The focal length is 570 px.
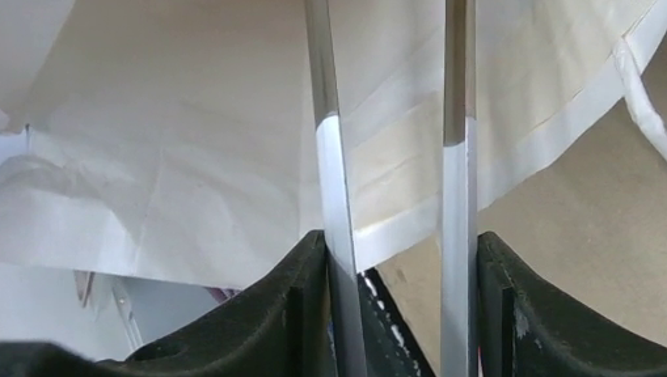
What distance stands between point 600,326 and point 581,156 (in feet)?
0.54

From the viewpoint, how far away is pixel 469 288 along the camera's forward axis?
0.12 metres

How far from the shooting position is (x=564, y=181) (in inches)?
9.34

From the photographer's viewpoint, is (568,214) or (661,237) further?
(568,214)

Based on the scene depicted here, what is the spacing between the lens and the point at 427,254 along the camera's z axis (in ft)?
1.05

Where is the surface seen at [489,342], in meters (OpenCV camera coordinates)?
(0.030, 0.030, 0.106)

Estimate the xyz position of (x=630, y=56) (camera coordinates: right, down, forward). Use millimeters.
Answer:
(74, -33, 132)

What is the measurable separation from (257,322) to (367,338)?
30.1 centimetres

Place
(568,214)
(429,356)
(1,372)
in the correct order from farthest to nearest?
(429,356) → (568,214) → (1,372)

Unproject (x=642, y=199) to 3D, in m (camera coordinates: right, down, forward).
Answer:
(0.122, 0.004, 0.208)

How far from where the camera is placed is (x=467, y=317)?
12.1 cm

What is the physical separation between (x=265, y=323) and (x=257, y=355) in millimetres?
12

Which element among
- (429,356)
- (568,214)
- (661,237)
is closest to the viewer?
(661,237)

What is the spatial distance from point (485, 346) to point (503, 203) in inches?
6.57

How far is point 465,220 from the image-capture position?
0.13 m

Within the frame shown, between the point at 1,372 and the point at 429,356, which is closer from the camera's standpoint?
the point at 1,372

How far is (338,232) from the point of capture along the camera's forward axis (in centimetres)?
13.1

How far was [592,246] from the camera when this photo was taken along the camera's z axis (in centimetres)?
22.9

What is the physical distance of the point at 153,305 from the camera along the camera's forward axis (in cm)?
74.6

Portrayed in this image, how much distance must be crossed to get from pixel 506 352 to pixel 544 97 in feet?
0.30

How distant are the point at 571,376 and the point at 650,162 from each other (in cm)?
18.2

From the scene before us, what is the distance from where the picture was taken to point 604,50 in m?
0.14
